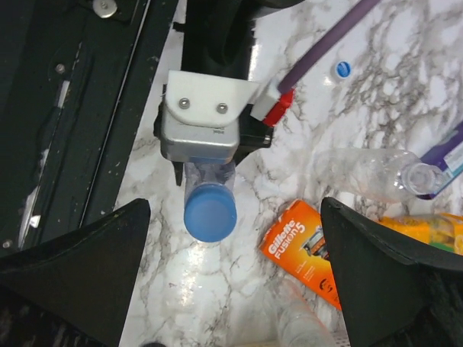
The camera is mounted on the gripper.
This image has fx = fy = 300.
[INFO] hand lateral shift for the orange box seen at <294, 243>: 8.0 cm right
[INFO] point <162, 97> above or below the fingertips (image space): above
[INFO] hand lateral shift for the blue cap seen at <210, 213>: 1.5 cm left
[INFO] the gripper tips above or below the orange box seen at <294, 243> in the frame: above
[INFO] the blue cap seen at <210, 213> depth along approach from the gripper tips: 1.2 cm
